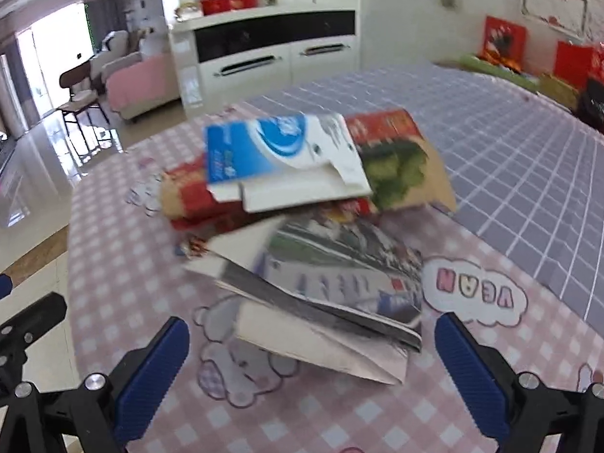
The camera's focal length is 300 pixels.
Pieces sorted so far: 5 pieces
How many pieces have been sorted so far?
5 pieces have been sorted so far.

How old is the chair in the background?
I can't tell the chair's age from a photo.

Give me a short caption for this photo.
Flattened packaging and folded paper sit piled on a checked tablecloth in front of a gripper.

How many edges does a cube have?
A cube has 12 edges.

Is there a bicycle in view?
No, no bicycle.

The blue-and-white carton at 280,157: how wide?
12.1 cm

